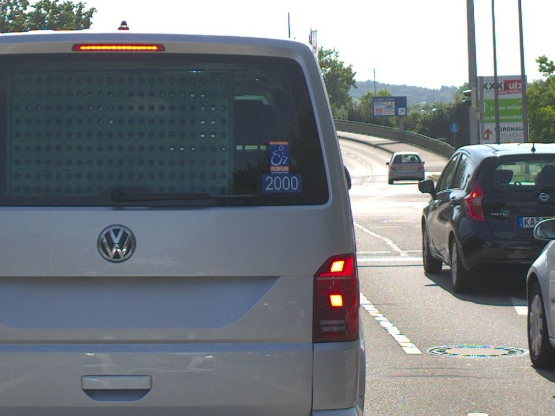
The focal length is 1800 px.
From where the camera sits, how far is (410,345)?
13.8 metres

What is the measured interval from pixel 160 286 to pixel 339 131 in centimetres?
88

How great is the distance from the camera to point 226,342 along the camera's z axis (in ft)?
21.3

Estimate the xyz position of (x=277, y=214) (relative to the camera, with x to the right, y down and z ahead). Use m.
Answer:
(0.00, 0.02, 6.45)

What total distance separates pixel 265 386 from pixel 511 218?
11708 mm

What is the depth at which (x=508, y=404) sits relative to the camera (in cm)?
1071

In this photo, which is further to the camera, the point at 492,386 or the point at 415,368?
the point at 415,368

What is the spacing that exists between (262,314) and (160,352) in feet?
1.28

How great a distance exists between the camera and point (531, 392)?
11.1 meters

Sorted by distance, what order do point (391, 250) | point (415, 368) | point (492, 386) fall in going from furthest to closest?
point (391, 250) → point (415, 368) → point (492, 386)

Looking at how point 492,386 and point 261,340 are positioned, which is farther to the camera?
point 492,386

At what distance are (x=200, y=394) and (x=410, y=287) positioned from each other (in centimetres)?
1272

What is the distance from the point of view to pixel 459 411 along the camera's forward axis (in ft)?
34.1

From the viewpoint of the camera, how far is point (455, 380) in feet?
38.7

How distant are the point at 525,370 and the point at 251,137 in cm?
626

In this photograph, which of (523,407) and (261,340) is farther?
(523,407)

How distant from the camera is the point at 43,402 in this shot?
6457mm

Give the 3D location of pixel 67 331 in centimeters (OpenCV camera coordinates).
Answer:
(-76, 44, 646)

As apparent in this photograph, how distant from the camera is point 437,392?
36.6ft

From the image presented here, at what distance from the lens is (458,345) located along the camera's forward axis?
545 inches

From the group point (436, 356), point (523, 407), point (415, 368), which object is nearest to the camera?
point (523, 407)

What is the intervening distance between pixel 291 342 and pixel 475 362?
20.8ft

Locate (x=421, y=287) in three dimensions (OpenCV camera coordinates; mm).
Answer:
(1530, 840, 19092)
